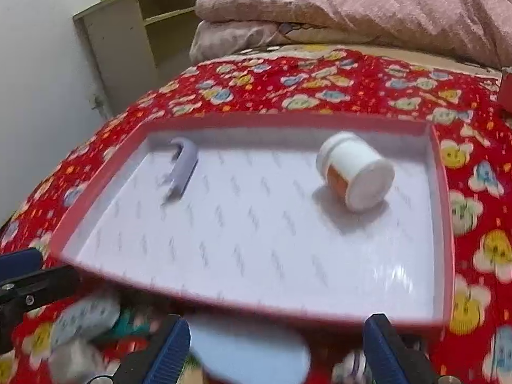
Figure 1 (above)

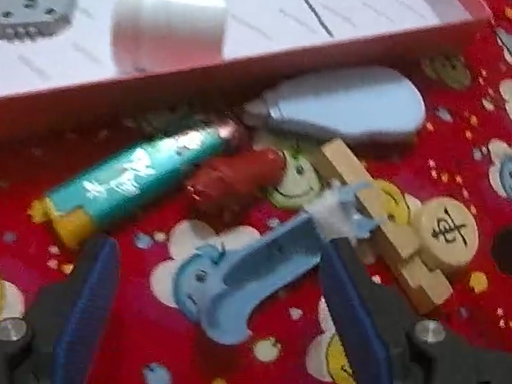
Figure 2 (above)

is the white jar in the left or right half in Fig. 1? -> right
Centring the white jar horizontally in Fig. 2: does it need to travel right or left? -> right
